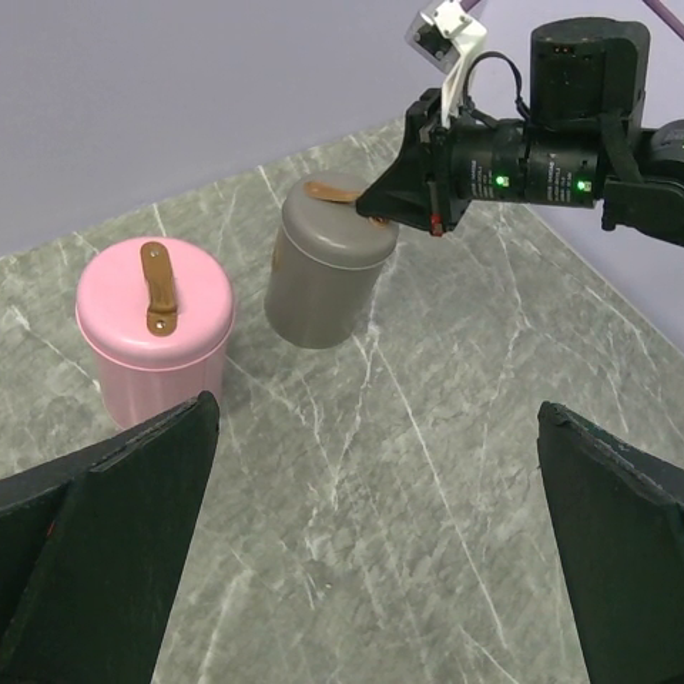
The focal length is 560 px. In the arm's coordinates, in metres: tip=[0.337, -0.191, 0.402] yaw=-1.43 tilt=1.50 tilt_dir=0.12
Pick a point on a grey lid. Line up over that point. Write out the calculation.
Grey lid: at (329, 231)
Where the gripper would land: (246, 627)
Error right in the picture ~ 0.007 m
Error up in the picture ~ 0.292 m
Picture right, in the arm's axes = (cos(yaw), sin(yaw)) = (cos(-1.43), sin(-1.43)) = (0.140, -0.990)
Picture up, in the arm's axes = (-sin(yaw), cos(yaw)) = (0.990, 0.140)
Move = error right * picture right + error up * picture up = 0.007 * (0.140, -0.990) + 0.292 * (0.990, 0.140) = (0.290, 0.034) m
Goal = tip + move = (0.337, -0.191) + (0.290, 0.034) = (0.627, -0.157) m
Distance to move = sqrt(0.290**2 + 0.034**2) = 0.292 m
Lined up before the move (within 0.02 m)? 0.292 >= 0.02, so no
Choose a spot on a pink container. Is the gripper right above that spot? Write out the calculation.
Pink container: at (154, 324)
Where the gripper would land: (246, 627)
Error right in the picture ~ -0.105 m
Error up in the picture ~ 0.159 m
Picture right, in the arm's axes = (cos(yaw), sin(yaw)) = (cos(-1.43), sin(-1.43)) = (0.140, -0.990)
Picture up, in the arm's axes = (-sin(yaw), cos(yaw)) = (0.990, 0.140)
Move = error right * picture right + error up * picture up = -0.105 * (0.140, -0.990) + 0.159 * (0.990, 0.140) = (0.143, 0.126) m
Goal = tip + move = (0.337, -0.191) + (0.143, 0.126) = (0.480, -0.065) m
Distance to move = sqrt(0.143**2 + 0.126**2) = 0.191 m
Lined up (within 0.02 m)? 0.191 >= 0.02, so no
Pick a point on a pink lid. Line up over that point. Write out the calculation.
Pink lid: at (113, 298)
Where the gripper would land: (246, 627)
Error right in the picture ~ -0.137 m
Error up in the picture ~ 0.176 m
Picture right, in the arm's axes = (cos(yaw), sin(yaw)) = (cos(-1.43), sin(-1.43)) = (0.140, -0.990)
Picture up, in the arm's axes = (-sin(yaw), cos(yaw)) = (0.990, 0.140)
Move = error right * picture right + error up * picture up = -0.137 * (0.140, -0.990) + 0.176 * (0.990, 0.140) = (0.155, 0.160) m
Goal = tip + move = (0.337, -0.191) + (0.155, 0.160) = (0.492, -0.031) m
Distance to move = sqrt(0.155**2 + 0.160**2) = 0.223 m
Lined up before the move (within 0.02 m)? 0.223 >= 0.02, so no
